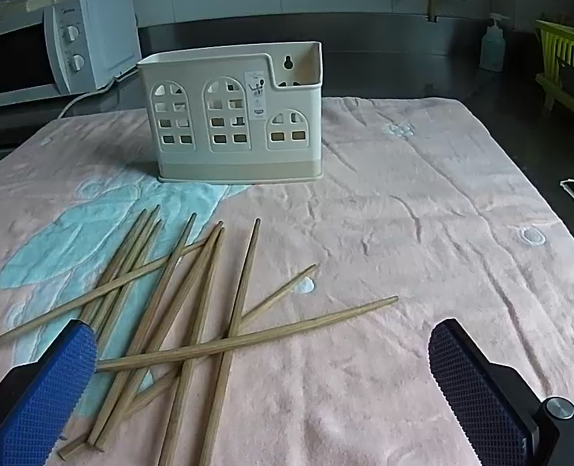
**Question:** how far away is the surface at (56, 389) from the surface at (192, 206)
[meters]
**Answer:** ~0.34 meters

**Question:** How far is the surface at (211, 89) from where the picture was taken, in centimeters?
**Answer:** ~40 centimeters

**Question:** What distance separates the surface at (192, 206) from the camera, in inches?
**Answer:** ~16 inches

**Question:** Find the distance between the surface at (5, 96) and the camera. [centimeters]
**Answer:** ~89 centimeters

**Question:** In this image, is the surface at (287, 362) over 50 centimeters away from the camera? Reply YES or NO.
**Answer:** NO

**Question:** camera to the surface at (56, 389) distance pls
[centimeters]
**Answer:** ~8 centimeters

